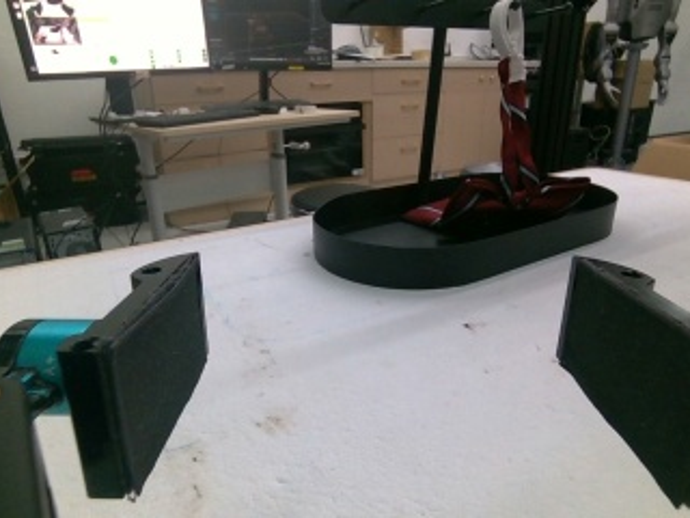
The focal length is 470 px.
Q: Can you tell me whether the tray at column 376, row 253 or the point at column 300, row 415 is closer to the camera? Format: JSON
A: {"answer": "point at column 300, row 415"}
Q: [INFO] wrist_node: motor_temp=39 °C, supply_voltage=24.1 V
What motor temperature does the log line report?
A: 39 °C
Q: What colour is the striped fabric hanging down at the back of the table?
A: The striped fabric is dark red.
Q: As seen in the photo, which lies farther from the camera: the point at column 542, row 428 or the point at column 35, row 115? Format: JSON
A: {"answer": "point at column 35, row 115"}
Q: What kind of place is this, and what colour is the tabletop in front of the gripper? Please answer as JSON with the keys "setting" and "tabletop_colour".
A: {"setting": "a lab or workshop room", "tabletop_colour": "white"}
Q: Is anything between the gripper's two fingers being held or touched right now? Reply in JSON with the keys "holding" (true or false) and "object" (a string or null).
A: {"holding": false, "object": null}
